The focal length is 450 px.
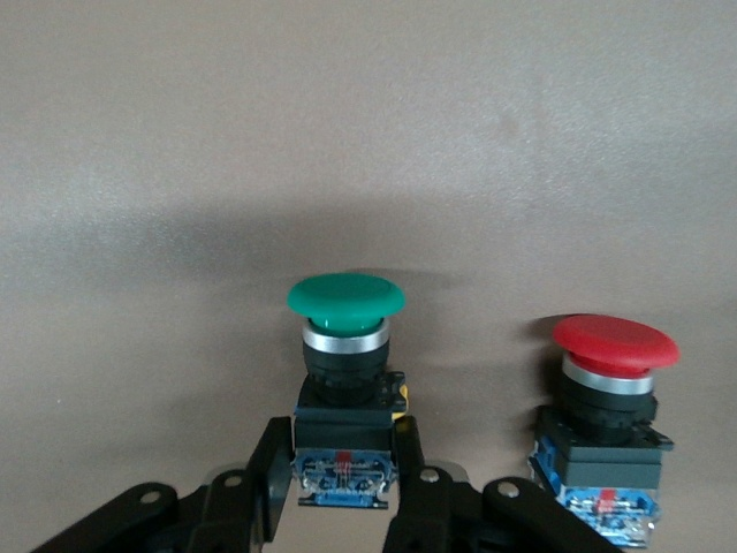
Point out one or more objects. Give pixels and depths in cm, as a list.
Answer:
- green button (346,345): 13.8 cm
- red button (612,404): 14.6 cm

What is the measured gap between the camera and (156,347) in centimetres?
17.8

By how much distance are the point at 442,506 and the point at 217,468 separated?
114 mm

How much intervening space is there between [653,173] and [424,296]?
0.304 feet

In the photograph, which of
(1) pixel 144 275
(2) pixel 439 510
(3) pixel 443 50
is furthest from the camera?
(1) pixel 144 275

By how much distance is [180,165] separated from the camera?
164 millimetres

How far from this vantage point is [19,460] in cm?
19.1

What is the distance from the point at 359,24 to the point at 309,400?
12.9 centimetres

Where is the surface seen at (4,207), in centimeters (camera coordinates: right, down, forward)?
(-14.2, -2.7, 17.0)

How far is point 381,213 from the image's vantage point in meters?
0.164

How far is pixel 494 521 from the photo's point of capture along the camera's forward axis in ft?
0.340

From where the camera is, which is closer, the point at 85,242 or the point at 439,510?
the point at 439,510

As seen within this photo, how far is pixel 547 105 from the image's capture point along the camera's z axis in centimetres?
15.5

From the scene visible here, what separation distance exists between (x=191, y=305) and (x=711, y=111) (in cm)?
20.1

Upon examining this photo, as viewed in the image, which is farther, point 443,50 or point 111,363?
point 111,363

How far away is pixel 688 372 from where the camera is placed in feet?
0.560

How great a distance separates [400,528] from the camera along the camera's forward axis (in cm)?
8.9

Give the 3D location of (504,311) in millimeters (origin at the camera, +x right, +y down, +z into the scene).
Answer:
(51, 13, 169)
